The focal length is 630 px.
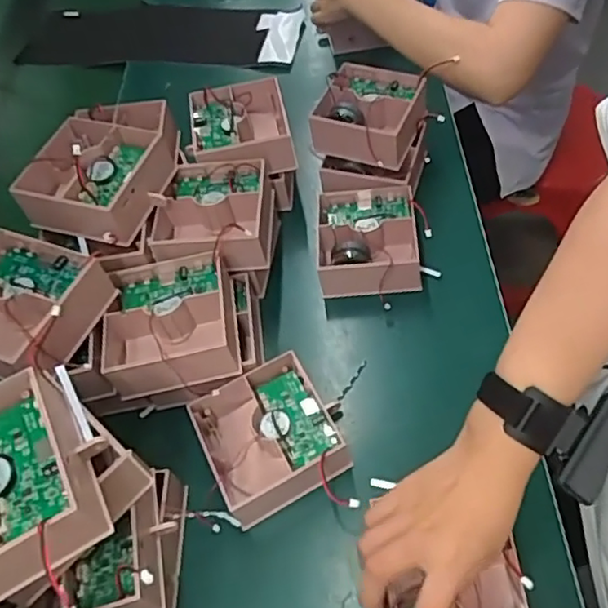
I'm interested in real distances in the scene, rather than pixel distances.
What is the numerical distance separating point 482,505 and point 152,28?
2.783ft

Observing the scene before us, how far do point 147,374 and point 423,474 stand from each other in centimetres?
23.3

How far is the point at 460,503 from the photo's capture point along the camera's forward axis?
402 mm

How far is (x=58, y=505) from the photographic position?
0.375 meters

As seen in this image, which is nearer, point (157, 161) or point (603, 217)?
point (603, 217)

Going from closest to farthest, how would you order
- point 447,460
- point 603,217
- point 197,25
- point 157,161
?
point 603,217
point 447,460
point 157,161
point 197,25

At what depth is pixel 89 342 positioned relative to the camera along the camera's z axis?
53.2 cm

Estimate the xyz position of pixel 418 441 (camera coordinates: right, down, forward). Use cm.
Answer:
(9.9, 11.7, 54.4)

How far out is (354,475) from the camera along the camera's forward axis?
0.538 metres

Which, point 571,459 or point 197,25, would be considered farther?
point 197,25

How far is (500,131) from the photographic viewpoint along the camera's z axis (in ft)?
2.811

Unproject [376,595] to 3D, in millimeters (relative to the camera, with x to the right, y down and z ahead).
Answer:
(45, 173, 390)

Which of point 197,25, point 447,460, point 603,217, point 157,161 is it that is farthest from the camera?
point 197,25

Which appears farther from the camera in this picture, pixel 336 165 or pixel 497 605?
pixel 336 165

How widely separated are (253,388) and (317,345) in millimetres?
83

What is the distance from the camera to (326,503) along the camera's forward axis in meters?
0.530

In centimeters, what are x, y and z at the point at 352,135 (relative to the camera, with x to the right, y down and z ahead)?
(5.0, -17.5, 63.4)

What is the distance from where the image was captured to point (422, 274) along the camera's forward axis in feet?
2.064

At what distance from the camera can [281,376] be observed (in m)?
0.562

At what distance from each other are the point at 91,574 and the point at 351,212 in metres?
0.384

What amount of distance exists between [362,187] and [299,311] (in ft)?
0.476

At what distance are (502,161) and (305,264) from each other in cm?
39.6

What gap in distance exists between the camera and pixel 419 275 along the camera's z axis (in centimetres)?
61.8
